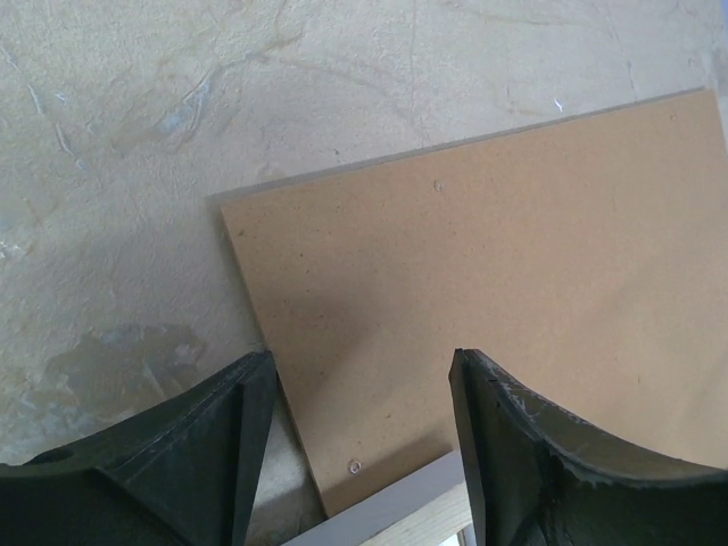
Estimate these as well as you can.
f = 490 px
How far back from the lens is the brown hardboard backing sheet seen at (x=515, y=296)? 21.6 cm
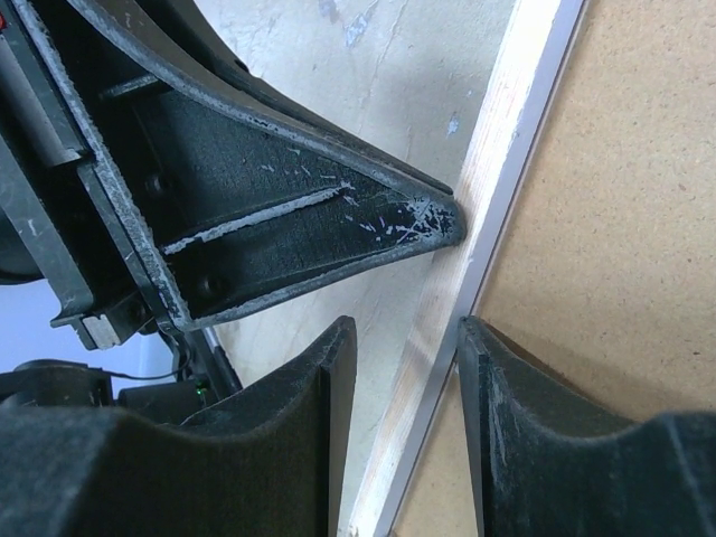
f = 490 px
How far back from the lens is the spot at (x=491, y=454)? 8.5 cm
